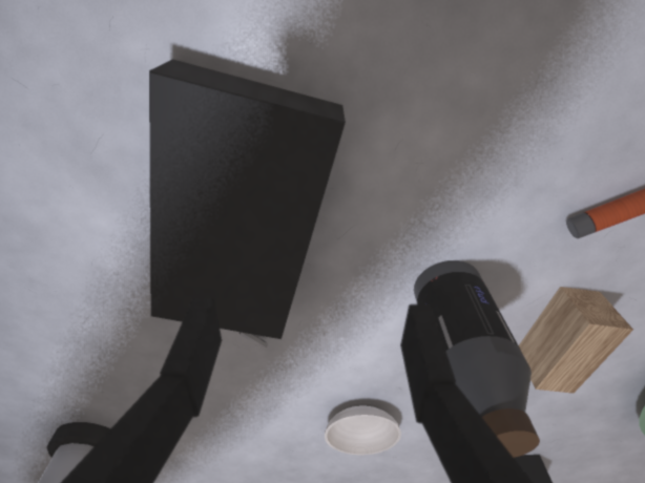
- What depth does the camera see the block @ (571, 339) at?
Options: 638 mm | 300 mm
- 300 mm
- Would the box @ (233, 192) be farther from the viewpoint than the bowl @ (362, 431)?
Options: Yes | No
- No
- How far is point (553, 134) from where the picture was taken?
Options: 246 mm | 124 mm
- 246 mm
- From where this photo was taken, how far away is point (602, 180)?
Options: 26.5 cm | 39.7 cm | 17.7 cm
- 26.5 cm
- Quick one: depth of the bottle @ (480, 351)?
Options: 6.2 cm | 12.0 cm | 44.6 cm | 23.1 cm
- 23.1 cm
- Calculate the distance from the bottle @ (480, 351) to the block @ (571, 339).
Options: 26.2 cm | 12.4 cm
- 12.4 cm
